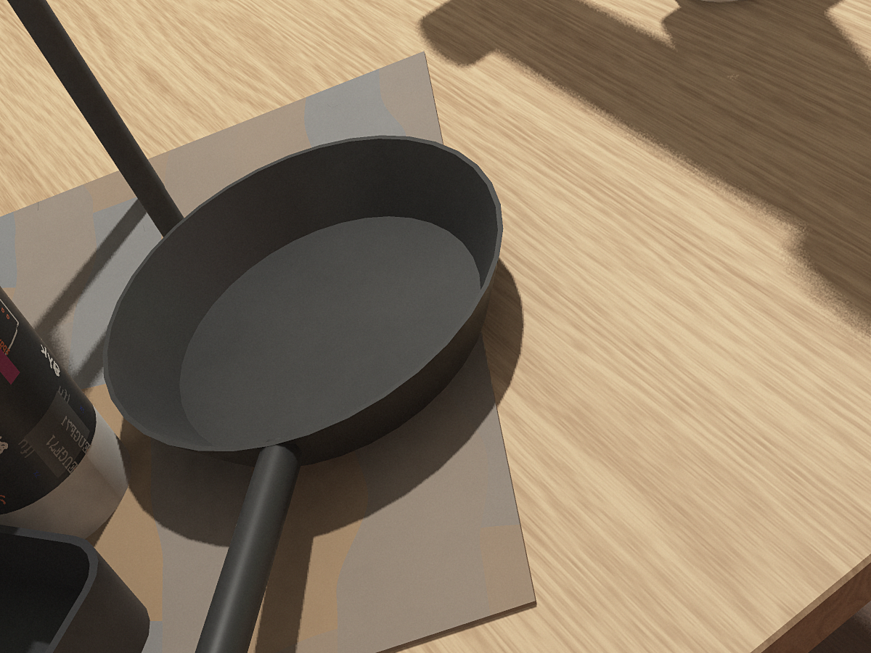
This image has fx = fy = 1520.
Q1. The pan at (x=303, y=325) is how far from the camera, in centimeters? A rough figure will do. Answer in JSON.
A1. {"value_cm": 88}

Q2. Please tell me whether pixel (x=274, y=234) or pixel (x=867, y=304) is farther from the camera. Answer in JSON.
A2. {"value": "pixel (x=274, y=234)"}

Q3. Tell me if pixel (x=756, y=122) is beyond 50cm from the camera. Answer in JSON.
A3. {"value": true}

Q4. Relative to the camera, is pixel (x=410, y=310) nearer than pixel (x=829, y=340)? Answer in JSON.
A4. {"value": false}

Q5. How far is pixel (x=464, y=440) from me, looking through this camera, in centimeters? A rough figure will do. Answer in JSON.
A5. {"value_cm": 77}

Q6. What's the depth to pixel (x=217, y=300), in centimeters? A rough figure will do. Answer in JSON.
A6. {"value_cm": 92}

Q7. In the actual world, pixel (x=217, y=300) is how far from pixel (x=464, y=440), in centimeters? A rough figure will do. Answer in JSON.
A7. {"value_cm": 22}

